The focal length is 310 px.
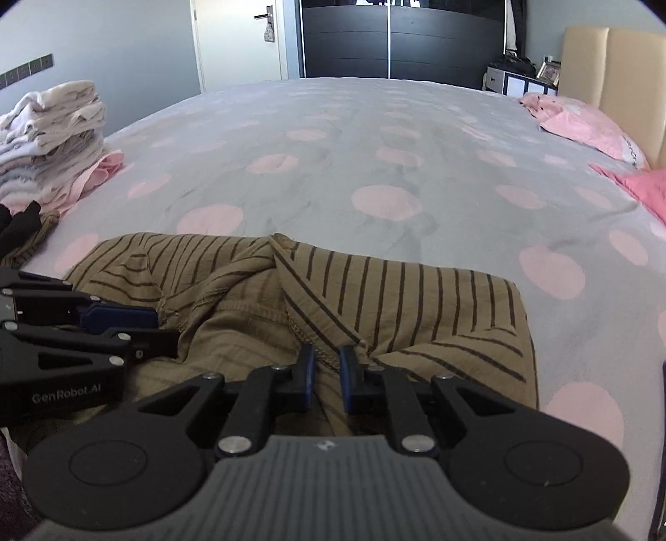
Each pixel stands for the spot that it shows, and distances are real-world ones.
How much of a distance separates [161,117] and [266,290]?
3.477 ft

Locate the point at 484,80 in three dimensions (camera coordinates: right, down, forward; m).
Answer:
(1.110, -1.444, 1.703)

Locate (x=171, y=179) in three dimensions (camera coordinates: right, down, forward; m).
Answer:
(-0.225, -0.145, 0.387)

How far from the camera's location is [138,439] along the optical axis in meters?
0.051

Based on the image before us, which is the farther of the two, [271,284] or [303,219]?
[303,219]

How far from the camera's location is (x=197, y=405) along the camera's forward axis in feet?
0.222

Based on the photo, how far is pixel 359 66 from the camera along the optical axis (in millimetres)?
1985

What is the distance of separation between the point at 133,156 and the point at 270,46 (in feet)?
7.014

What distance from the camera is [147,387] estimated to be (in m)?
0.122

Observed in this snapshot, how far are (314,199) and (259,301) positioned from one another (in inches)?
6.95

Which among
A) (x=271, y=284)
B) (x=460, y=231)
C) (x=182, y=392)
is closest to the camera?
(x=182, y=392)

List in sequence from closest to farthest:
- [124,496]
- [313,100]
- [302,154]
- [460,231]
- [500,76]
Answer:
[124,496] < [460,231] < [302,154] < [313,100] < [500,76]

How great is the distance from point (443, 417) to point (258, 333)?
10.7 centimetres

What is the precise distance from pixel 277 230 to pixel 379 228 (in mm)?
91

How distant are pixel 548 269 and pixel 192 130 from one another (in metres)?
0.726

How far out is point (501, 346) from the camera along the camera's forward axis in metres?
0.120

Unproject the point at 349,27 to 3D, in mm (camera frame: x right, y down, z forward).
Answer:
(150, -1907, 1770)

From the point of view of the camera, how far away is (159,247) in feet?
0.688

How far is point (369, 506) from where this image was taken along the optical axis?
0.041 m

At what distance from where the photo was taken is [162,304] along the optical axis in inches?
7.24

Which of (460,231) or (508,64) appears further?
(508,64)

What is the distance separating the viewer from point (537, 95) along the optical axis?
88.7 cm

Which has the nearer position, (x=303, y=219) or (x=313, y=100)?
(x=303, y=219)
